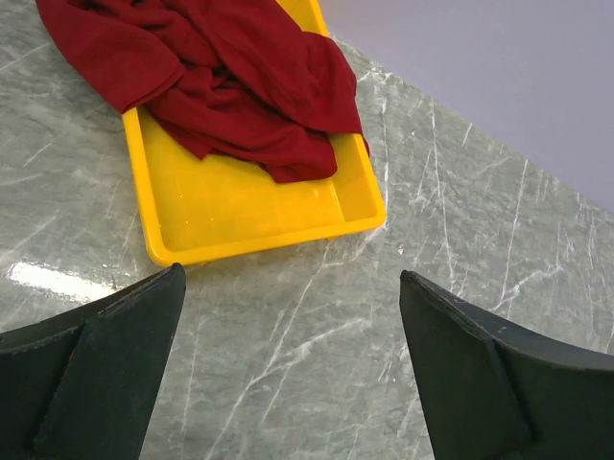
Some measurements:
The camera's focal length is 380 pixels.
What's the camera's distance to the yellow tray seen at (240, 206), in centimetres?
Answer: About 40.3 centimetres.
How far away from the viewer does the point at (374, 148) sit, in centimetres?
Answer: About 52.2 centimetres.
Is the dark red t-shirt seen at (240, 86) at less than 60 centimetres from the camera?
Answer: Yes.
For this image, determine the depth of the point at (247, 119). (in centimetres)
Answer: About 39.7 centimetres.
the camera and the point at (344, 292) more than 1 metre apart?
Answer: No.
